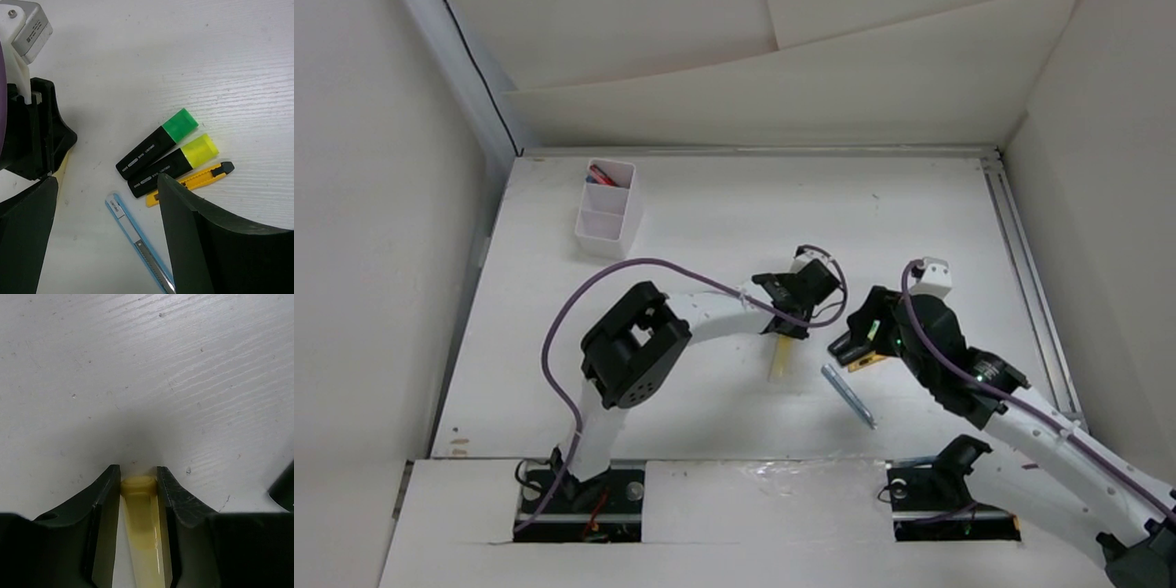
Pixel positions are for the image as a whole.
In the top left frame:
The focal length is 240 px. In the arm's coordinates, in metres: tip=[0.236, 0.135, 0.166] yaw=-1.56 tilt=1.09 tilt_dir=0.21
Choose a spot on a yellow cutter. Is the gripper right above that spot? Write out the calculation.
Yellow cutter: pixel (191, 182)
Going straight down, the gripper lands at: (152, 185)
Gap right in the picture ≈ 0.041 m
Gap up in the picture ≈ 0.003 m
Picture right, in the arm's axes = (cos(yaw), sin(yaw)) = (cos(-1.56), sin(-1.56)) = (0.011, -1.000)
Picture up, in the arm's axes = (-sin(yaw), cos(yaw)) = (1.000, 0.011)
Move = gap right × picture right + gap up × picture up = 0.041 × (0.011, -1.000) + 0.003 × (1.000, 0.011) = (0.003, -0.041) m
Target = tip + move = (0.236, 0.135) + (0.003, -0.041) = (0.239, 0.094) m
Length of the move = √(0.003² + (-0.041)²) = 0.041 m
Lined up (within 0.02 m)? 0.041 ≥ 0.02, so no
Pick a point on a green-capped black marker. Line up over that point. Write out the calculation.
Green-capped black marker: pixel (157, 150)
Going straight down, the gripper lands at: (152, 185)
Gap right in the picture ≈ 0.007 m
Gap up in the picture ≈ 0.038 m
Picture right, in the arm's axes = (cos(yaw), sin(yaw)) = (cos(-1.56), sin(-1.56)) = (0.011, -1.000)
Picture up, in the arm's axes = (-sin(yaw), cos(yaw)) = (1.000, 0.011)
Move = gap right × picture right + gap up × picture up = 0.007 × (0.011, -1.000) + 0.038 × (1.000, 0.011) = (0.038, -0.007) m
Target = tip + move = (0.236, 0.135) + (0.038, -0.007) = (0.274, 0.128) m
Length of the move = √(0.038² + (-0.007)²) = 0.039 m
Lined up before moving (within 0.02 m)? 0.039 ≥ 0.02, so no
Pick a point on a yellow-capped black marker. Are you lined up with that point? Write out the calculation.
Yellow-capped black marker: pixel (172, 166)
Going straight down, the gripper lands at: (152, 185)
Gap right in the picture ≈ 0.024 m
Gap up in the picture ≈ 0.020 m
Picture right, in the arm's axes = (cos(yaw), sin(yaw)) = (cos(-1.56), sin(-1.56)) = (0.011, -1.000)
Picture up, in the arm's axes = (-sin(yaw), cos(yaw)) = (1.000, 0.011)
Move = gap right × picture right + gap up × picture up = 0.024 × (0.011, -1.000) + 0.020 × (1.000, 0.011) = (0.020, -0.024) m
Target = tip + move = (0.236, 0.135) + (0.020, -0.024) = (0.256, 0.111) m
Length of the move = √(0.020² + (-0.024)²) = 0.031 m
Lined up (within 0.02 m)? 0.031 ≥ 0.02, so no
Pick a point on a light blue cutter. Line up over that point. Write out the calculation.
Light blue cutter: pixel (135, 236)
Going straight down, the gripper lands at: (152, 185)
Gap right in the picture ≈ -0.024 m
Gap up in the picture ≈ -0.058 m
Picture right, in the arm's axes = (cos(yaw), sin(yaw)) = (cos(-1.56), sin(-1.56)) = (0.011, -1.000)
Picture up, in the arm's axes = (-sin(yaw), cos(yaw)) = (1.000, 0.011)
Move = gap right × picture right + gap up × picture up = -0.024 × (0.011, -1.000) + (-0.058) × (1.000, 0.011) = (-0.058, 0.023) m
Target = tip + move = (0.236, 0.135) + (-0.058, 0.023) = (0.178, 0.158) m
Length of the move = √((-0.058)² + 0.023²) = 0.062 m
Lined up before moving (within 0.02 m)? 0.062 ≥ 0.02, so no
